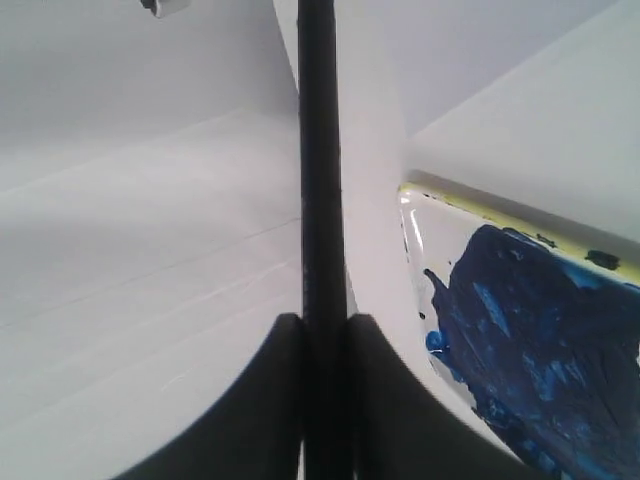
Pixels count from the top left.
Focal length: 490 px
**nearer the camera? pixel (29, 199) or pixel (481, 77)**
pixel (481, 77)

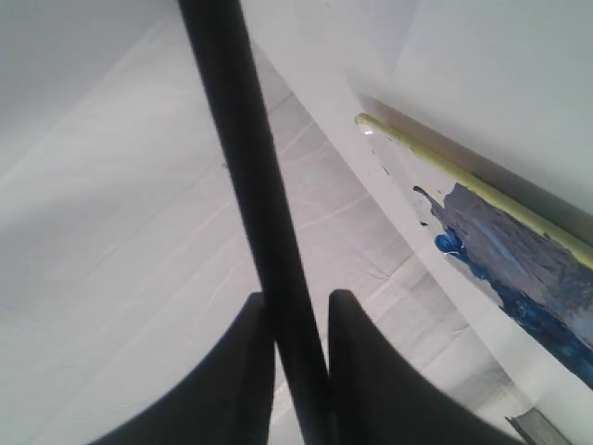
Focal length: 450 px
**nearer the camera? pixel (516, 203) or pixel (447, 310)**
pixel (516, 203)

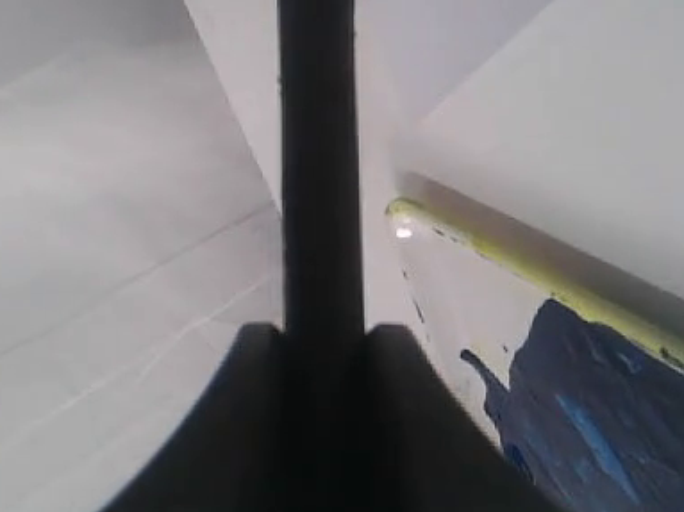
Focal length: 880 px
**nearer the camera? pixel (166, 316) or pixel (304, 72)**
pixel (304, 72)

